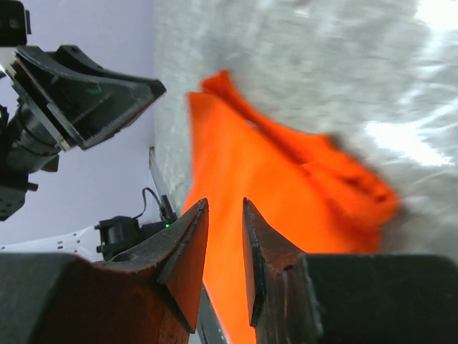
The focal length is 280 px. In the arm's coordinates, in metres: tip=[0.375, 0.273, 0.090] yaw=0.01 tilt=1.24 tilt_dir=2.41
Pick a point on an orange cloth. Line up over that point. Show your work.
Orange cloth: pixel (330, 206)
Going straight down, the gripper lands at: (308, 194)
Error right in the picture ≈ 0.016 m
Error up in the picture ≈ -0.003 m
Picture right, in the arm's axes = (cos(yaw), sin(yaw)) = (cos(0.01), sin(0.01)) = (1.000, 0.010)
Picture up, in the arm's axes = (-sin(yaw), cos(yaw)) = (-0.010, 1.000)
Move = error right × picture right + error up × picture up = 0.016 × (1.000, 0.010) + (-0.003) × (-0.010, 1.000) = (0.016, -0.003) m
Goal = tip + move = (0.375, 0.273) + (0.016, -0.003) = (0.391, 0.270) m
Length of the move = √(0.016² + (-0.003)²) = 0.016 m
Lined up before the move (within 0.02 m)? 0.016 < 0.02, so yes
